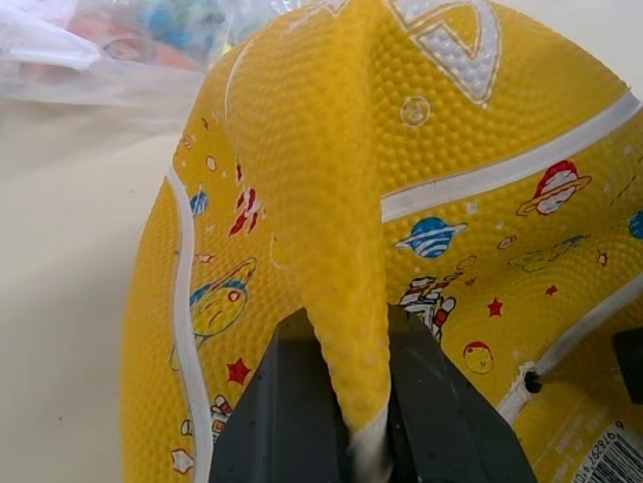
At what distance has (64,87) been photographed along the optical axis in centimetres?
35.8

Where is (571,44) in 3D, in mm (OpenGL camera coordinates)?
(50, 39, -113)

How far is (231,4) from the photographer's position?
43.1 centimetres

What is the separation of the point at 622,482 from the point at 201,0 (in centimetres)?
42.4

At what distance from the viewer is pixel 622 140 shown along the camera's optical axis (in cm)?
11.8

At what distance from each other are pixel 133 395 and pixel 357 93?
87mm

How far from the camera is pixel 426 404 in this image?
64mm

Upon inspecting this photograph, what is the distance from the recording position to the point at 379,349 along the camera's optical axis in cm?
6.6

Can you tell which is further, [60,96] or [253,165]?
[60,96]

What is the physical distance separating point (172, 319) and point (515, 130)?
8.3 centimetres

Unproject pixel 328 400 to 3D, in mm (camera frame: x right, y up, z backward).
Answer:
(1, -19, -63)

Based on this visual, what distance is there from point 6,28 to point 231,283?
0.275m

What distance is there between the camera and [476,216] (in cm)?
10.3

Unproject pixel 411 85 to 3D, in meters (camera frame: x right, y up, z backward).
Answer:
(0.015, 0.026, -0.093)

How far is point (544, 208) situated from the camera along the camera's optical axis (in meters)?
0.114

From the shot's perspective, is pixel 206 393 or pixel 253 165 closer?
pixel 253 165

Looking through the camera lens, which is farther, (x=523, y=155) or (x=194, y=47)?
(x=194, y=47)

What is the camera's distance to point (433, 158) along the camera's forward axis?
0.325 feet

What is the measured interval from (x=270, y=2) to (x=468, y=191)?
1.316ft

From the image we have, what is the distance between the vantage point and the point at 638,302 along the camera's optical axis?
0.144 metres

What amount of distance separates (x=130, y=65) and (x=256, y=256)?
0.953 ft

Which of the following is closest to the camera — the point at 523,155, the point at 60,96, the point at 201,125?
the point at 523,155

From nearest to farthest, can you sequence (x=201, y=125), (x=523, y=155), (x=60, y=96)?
(x=523, y=155), (x=201, y=125), (x=60, y=96)
